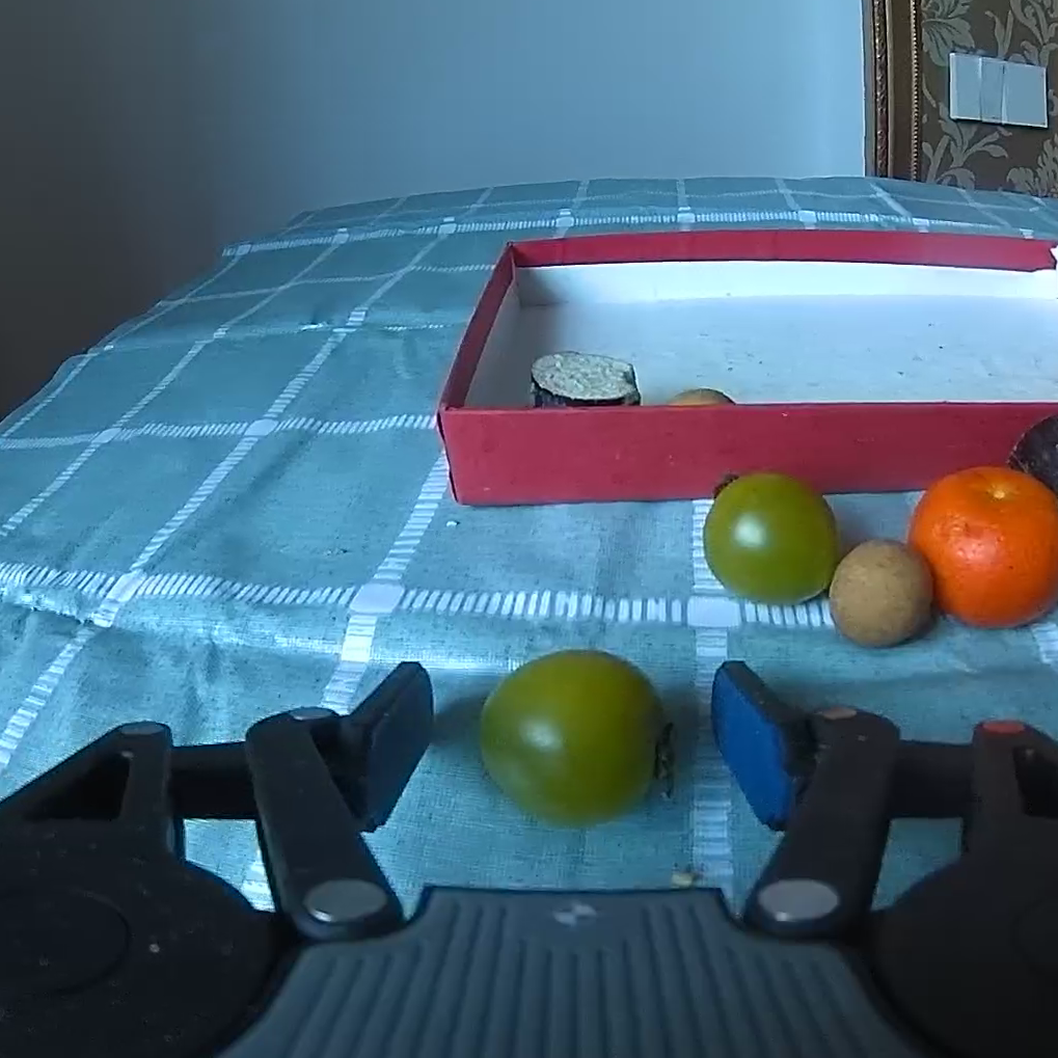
Which direction, left or right, would you tug the small yellow-brown fruit seen at column 882, row 594 to get it nearer the middle of the image?
left
If you stuck a marker halfway between the small yellow-brown fruit seen at column 882, row 594 and the round green tomato seen at column 575, row 725, which side of the marker would the small yellow-brown fruit seen at column 882, row 594 be on, left or right?
right
